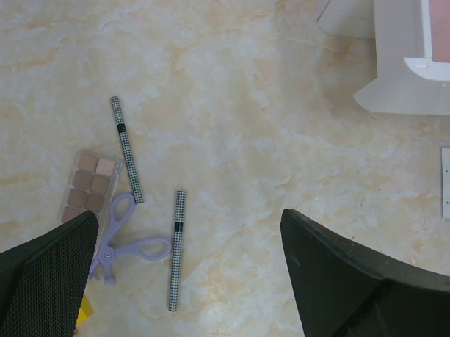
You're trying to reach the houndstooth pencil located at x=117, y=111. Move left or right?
Left
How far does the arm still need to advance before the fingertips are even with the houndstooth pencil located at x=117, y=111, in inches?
Around 8.5 inches
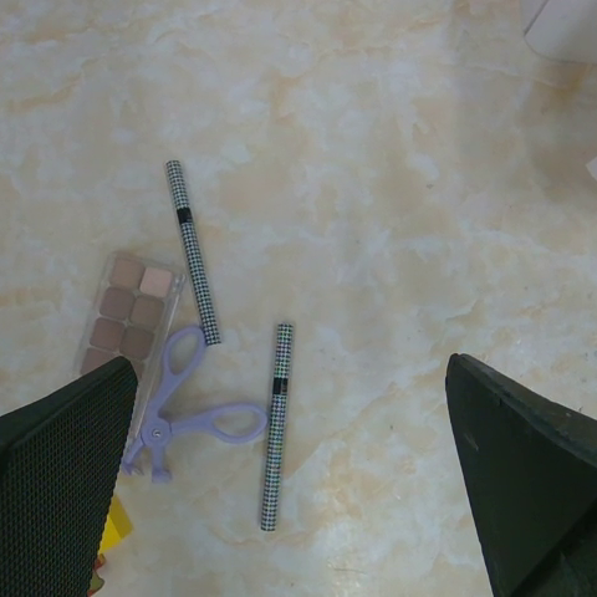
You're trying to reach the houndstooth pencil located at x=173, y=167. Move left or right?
Left
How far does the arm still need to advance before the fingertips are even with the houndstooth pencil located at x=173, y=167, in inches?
Around 8.9 inches
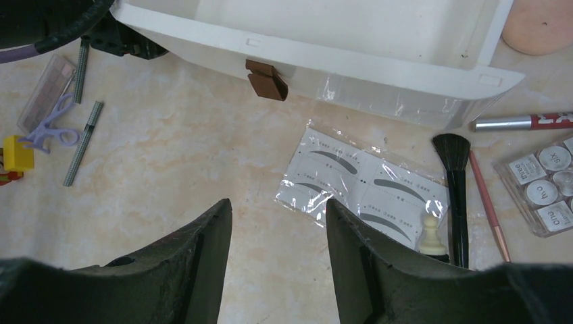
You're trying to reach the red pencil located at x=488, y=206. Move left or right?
Right
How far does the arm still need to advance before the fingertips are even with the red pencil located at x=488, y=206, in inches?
Around 2.0 inches
